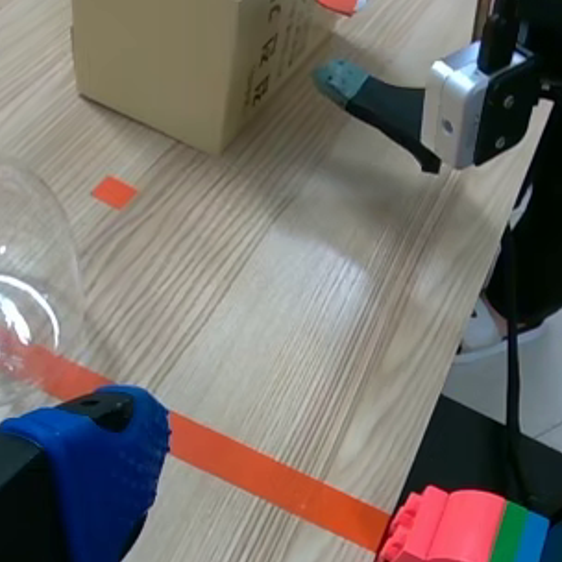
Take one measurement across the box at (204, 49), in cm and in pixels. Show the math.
True size ~ 13.1 cm
Endpoints: (73, 0), (284, 79)
Apparent size = sqrt((284 - 73)**2 + (79 - 0)**2) = 225 px
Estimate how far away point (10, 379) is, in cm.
31.1
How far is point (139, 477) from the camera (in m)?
0.12
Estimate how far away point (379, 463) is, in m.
0.34
